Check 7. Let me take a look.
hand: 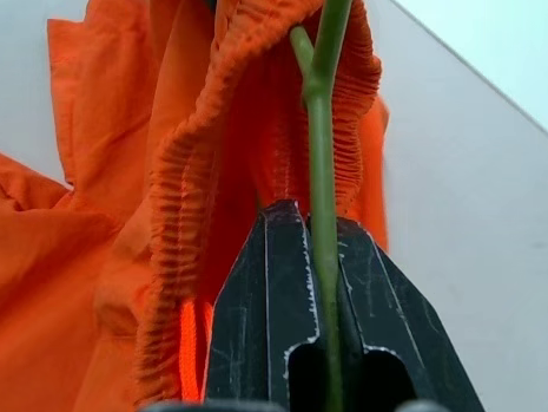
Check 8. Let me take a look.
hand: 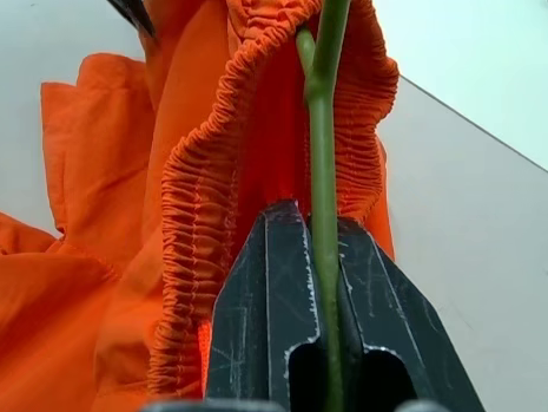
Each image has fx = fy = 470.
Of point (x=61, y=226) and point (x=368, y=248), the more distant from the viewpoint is point (x=61, y=226).
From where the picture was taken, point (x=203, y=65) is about 15.0 centimeters away.
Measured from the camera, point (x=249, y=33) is 10.2 centimeters away.
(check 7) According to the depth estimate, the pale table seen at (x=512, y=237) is 27.0 centimeters from the camera.
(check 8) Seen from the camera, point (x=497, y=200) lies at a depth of 28.8 centimeters.
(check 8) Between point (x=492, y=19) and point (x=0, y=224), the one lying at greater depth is point (x=492, y=19).
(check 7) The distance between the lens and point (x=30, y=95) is 24.0 centimeters.
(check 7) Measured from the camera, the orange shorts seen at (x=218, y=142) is 9.7 centimeters away.
